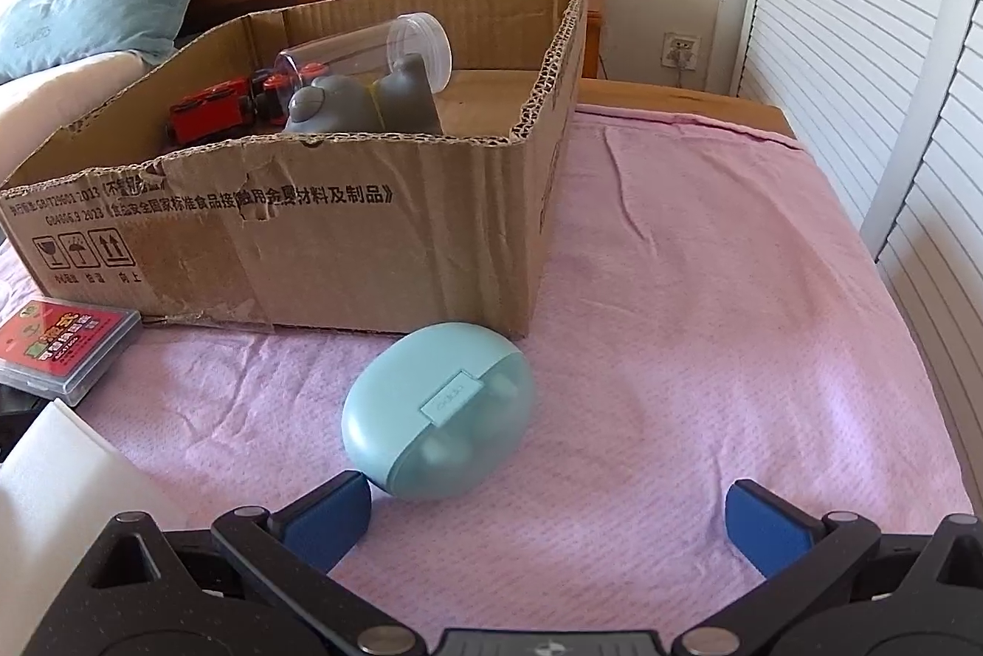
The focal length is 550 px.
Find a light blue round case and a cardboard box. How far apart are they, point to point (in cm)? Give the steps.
Light blue round case: at (439, 408), depth ≈ 14.5 cm
Cardboard box: at (356, 232), depth ≈ 15.0 cm
Gap across the image ≈ 5.6 cm
Depth gap = 15.0 - 14.5 = 0.5 cm
Distance = √(gap across the image² + depth gap²) = √(5.6² + 0.5²) = 5.6 cm
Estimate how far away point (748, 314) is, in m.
0.202
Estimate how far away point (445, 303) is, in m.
0.168
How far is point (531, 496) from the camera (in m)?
0.152
